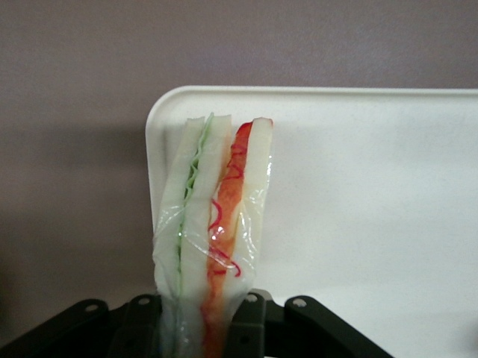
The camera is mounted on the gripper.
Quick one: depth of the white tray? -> 238 millimeters
